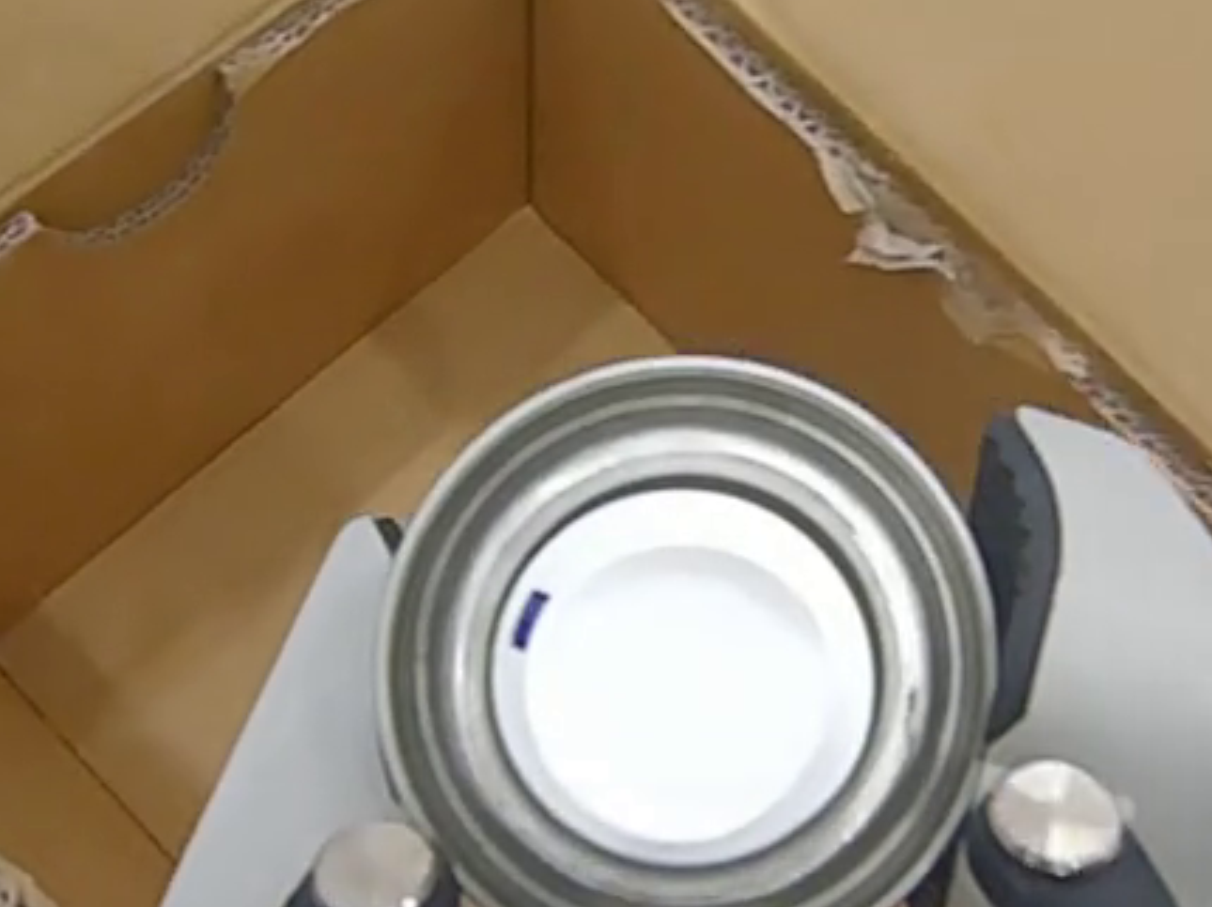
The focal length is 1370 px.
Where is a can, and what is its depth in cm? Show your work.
Pixel: (683, 649)
Edges: (381, 670), (993, 670)
Span in pixels = 993 − 381 = 612 px
True span ≈ 4.3 cm
Distance = focal length × true span ÷ span in pixels = 1370 × 4.3 ÷ 612 = 9.6 cm
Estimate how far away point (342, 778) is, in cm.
9.8
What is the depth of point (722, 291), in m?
0.40
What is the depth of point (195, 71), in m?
0.29
